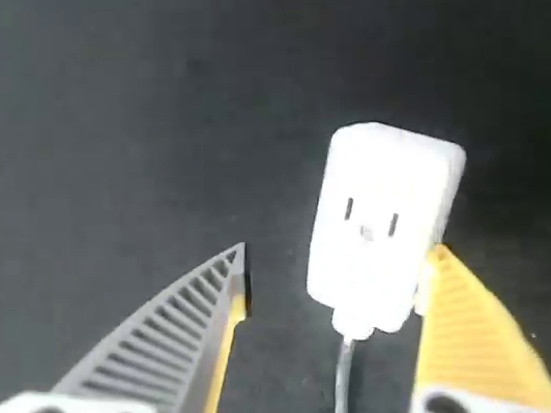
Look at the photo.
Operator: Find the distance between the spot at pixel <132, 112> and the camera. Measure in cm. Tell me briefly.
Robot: From where the picture was taken, the spot at pixel <132, 112> is about 18.0 centimeters away.
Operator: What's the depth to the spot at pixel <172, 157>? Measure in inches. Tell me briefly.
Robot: Along the camera's viewing axis, the spot at pixel <172, 157> is 6.9 inches out.
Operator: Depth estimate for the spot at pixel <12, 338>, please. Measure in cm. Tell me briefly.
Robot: The spot at pixel <12, 338> appears at a camera distance of 26.9 centimeters.
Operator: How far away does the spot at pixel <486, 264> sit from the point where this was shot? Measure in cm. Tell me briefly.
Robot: The spot at pixel <486, 264> has a depth from the camera of 12.8 centimeters.
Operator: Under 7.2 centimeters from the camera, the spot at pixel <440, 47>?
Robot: No
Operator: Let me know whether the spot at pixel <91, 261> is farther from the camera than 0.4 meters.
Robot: No
